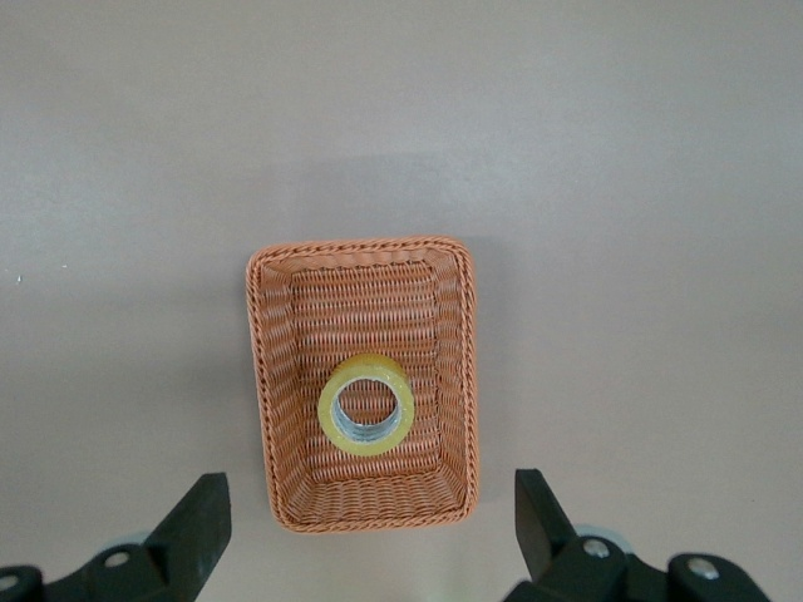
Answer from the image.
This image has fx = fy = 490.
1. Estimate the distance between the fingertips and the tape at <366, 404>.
0.45 meters, roughly.
